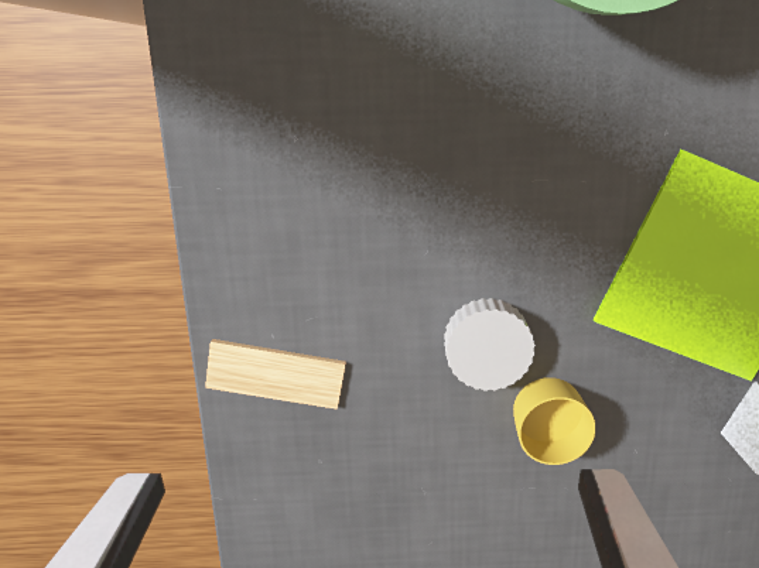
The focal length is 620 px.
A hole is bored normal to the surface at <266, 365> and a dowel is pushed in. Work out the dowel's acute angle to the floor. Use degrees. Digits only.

90

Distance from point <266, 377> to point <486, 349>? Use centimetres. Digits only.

11.7

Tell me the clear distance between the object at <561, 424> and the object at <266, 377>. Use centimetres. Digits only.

9.4

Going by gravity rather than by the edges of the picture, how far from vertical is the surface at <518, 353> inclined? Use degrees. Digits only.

90

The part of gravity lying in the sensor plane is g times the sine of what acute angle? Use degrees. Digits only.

19

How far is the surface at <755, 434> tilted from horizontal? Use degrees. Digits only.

90

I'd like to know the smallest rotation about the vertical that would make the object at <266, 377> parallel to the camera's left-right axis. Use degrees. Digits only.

10

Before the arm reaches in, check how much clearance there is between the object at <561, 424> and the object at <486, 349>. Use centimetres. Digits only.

1.3

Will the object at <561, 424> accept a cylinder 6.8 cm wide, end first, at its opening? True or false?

False.

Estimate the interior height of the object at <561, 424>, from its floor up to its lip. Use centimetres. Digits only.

1.9

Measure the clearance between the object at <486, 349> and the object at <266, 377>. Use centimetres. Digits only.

5.3

